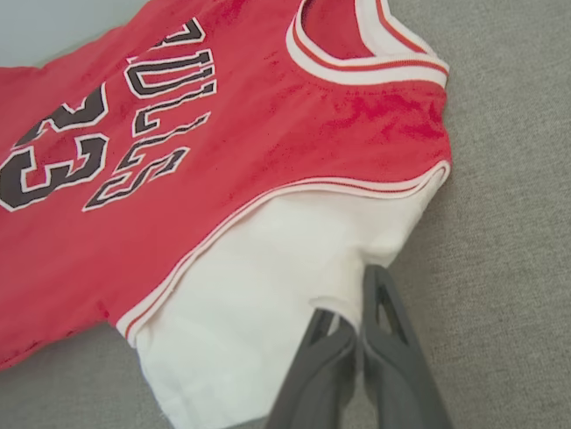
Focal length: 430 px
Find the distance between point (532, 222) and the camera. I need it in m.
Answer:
0.177 m.
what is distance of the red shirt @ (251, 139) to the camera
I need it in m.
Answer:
0.241 m.
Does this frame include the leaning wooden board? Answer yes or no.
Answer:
No.
